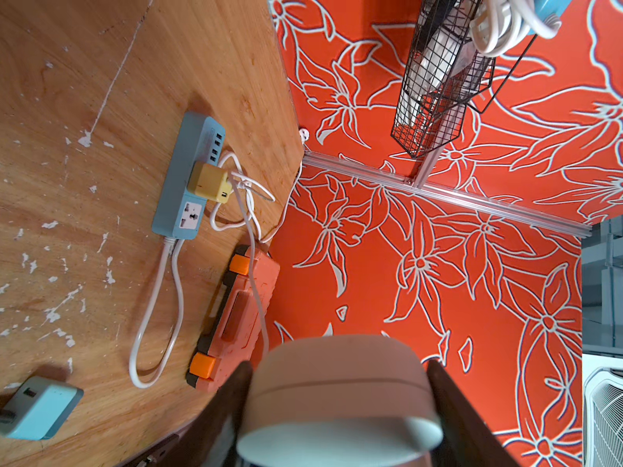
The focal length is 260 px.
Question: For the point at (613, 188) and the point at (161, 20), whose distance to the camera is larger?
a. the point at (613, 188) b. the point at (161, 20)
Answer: a

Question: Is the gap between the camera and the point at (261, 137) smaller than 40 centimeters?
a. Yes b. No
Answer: b

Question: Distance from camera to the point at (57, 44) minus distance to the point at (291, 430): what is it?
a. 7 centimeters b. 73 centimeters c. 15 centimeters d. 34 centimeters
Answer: c

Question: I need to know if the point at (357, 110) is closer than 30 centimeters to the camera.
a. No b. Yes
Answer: a

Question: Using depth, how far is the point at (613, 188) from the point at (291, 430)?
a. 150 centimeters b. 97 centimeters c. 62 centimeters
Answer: b

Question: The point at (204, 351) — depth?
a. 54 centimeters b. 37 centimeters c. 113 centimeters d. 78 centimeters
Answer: a

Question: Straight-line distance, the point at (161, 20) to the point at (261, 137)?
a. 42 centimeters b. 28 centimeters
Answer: b

